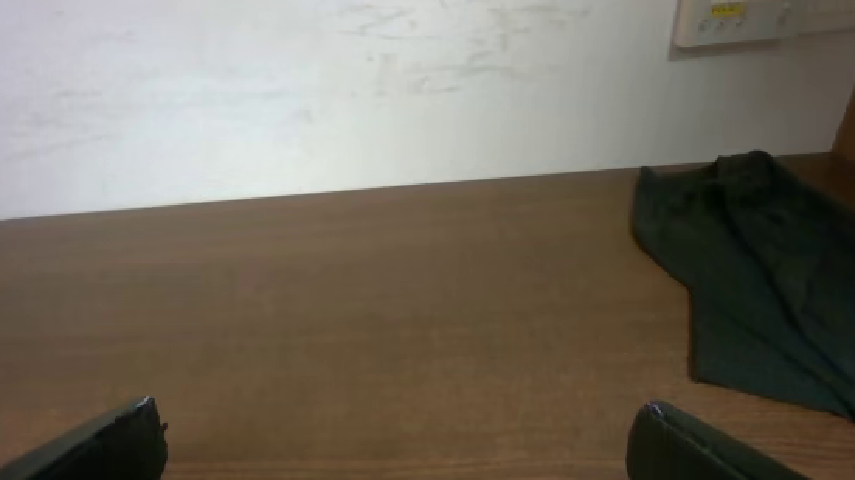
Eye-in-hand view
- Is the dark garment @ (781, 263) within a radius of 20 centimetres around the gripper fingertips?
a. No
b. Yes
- a
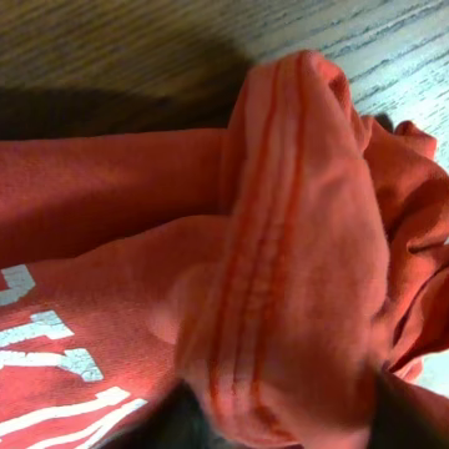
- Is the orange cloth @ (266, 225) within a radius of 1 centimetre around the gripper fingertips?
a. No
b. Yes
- a
